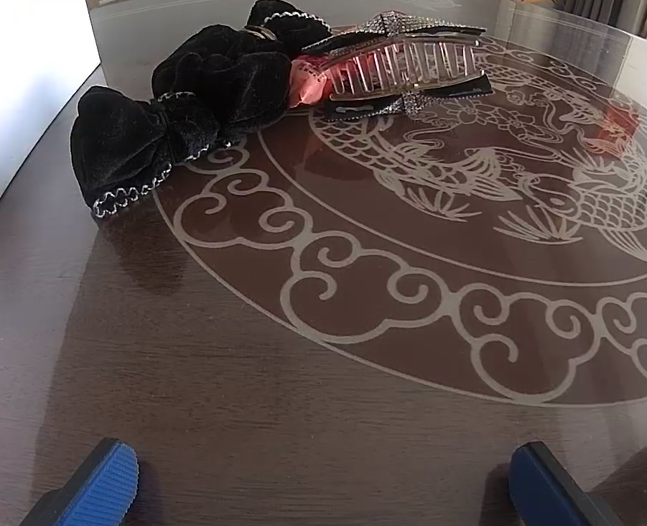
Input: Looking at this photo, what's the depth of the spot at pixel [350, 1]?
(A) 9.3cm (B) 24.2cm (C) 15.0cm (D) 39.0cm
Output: (D)
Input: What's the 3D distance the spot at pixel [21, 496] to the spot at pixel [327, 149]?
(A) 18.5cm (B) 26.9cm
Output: (A)
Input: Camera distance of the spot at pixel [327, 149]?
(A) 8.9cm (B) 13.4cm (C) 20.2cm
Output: (C)
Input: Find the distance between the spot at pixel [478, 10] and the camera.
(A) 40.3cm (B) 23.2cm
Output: (A)
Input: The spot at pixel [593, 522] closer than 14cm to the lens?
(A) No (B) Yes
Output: (B)
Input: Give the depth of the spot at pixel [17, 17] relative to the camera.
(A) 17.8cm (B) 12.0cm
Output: (A)
